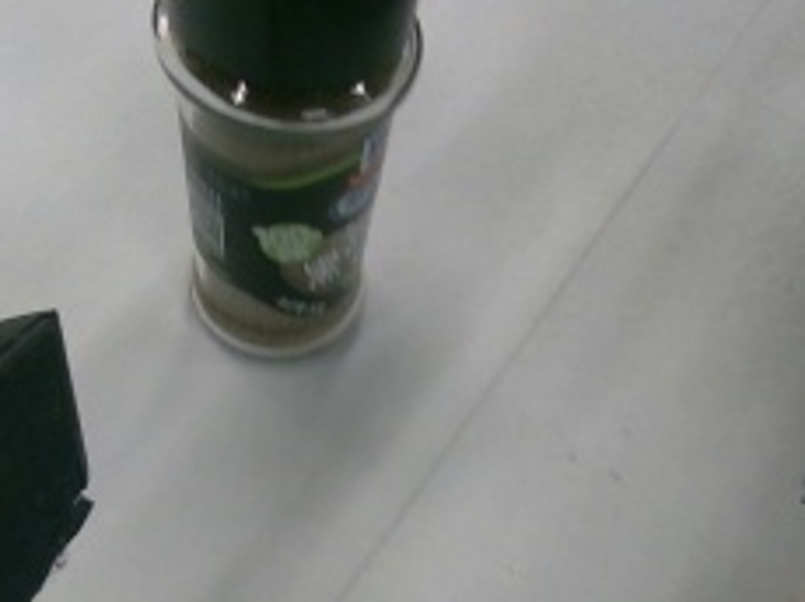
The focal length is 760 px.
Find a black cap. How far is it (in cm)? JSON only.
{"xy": [299, 43], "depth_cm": 10.3}
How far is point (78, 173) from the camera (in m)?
0.19
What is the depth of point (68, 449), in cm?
8.5
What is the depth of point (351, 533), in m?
0.17
